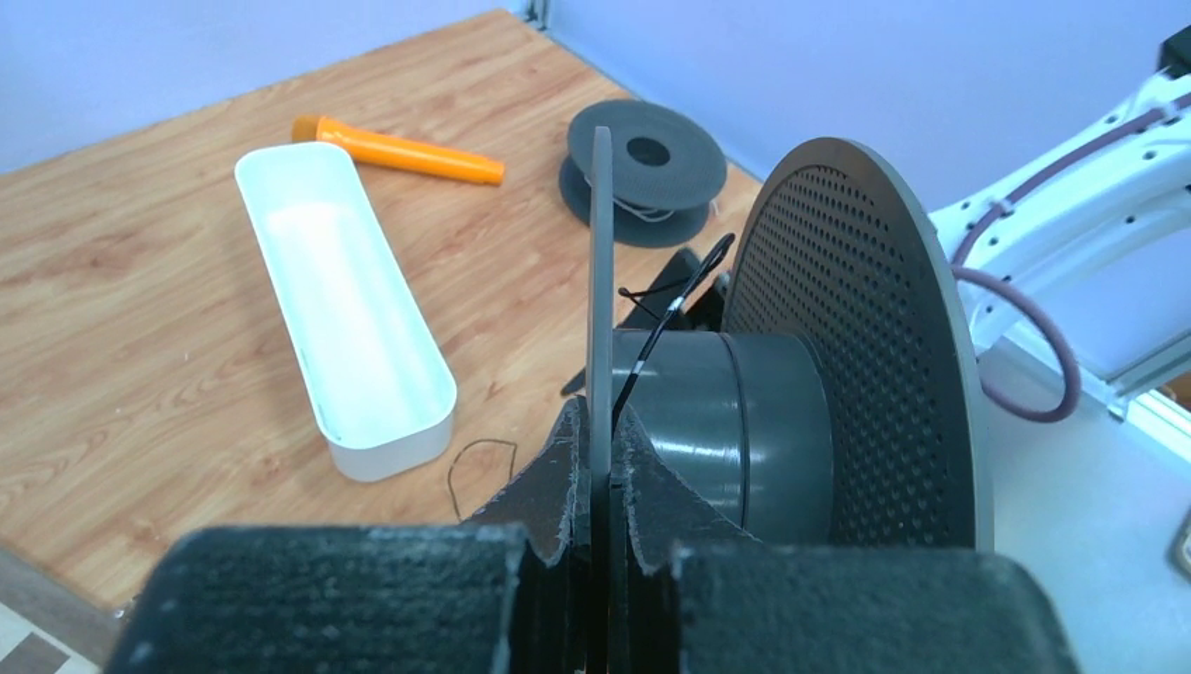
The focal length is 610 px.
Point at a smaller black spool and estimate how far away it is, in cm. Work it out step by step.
Position in the image: (667, 157)
Edge pixels: (568, 140), (709, 206)
Apparent span = sqrt((709 - 568)^2 + (206 - 140)^2) = 156 px
True span ≈ 18.1 cm
Depth = focal length * true span / apparent span = 610 * 18.1 / 156 = 70.8 cm
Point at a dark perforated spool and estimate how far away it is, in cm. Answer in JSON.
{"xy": [841, 277], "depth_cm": 14.7}
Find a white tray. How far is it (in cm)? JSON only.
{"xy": [378, 378], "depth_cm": 55.3}
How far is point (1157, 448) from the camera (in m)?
0.72
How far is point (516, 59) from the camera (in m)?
0.89
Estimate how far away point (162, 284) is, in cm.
55.9
